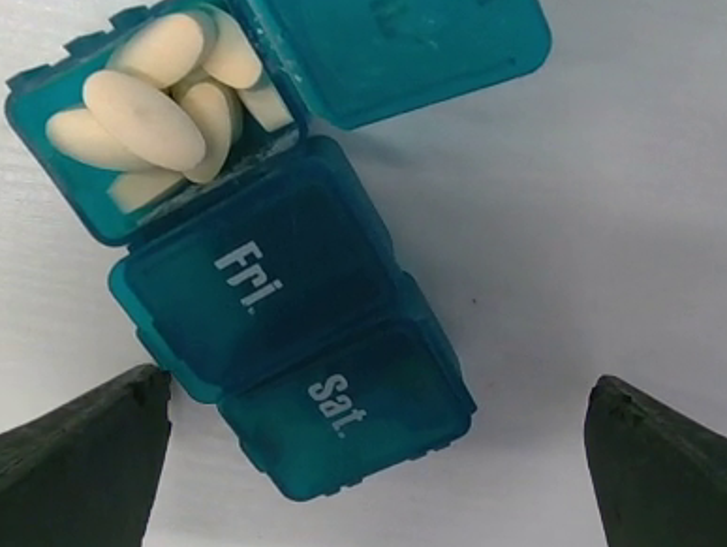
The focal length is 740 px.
The point at (136, 499) vs the point at (38, 140), which is nearer the lens? Answer: The point at (38, 140) is nearer the lens.
What's the depth of the point at (536, 40) in this frame? Answer: It's roughly 3.1 inches from the lens.
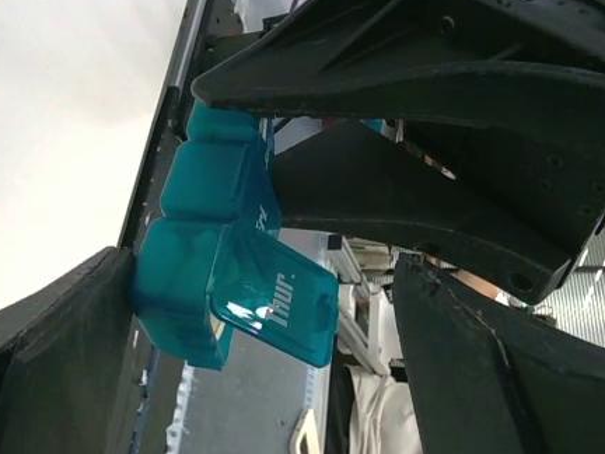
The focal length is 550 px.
The point at (46, 387) vs the point at (69, 157), which is nearer the lens? Answer: The point at (46, 387) is nearer the lens.
What's the depth of the point at (479, 331) in this frame? Answer: It's roughly 3.5 inches from the lens.
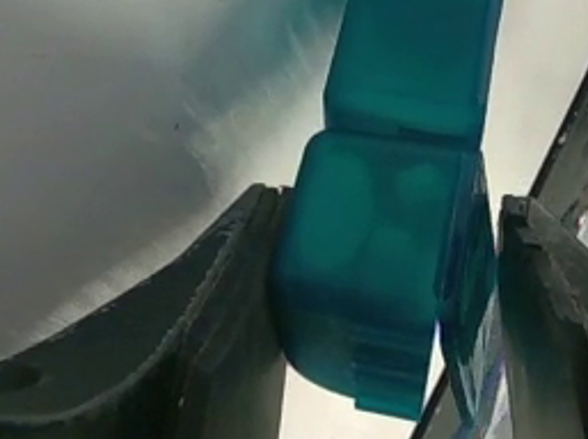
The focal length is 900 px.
The point at (323, 362) vs the point at (138, 316), which is nearer the lens? Answer: The point at (138, 316) is nearer the lens.
What's the depth of the point at (101, 273) in this frame? Answer: It's roughly 5.3 inches from the lens.
